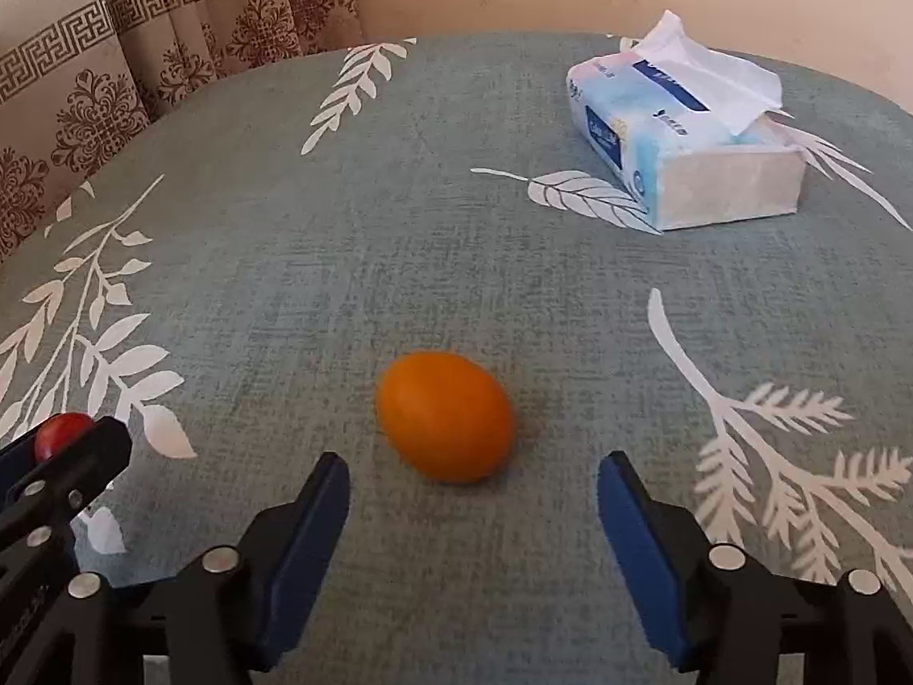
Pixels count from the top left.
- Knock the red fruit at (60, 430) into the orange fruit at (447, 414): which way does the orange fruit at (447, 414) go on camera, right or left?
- right
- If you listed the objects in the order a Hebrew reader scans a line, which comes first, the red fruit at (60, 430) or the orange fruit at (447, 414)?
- the orange fruit
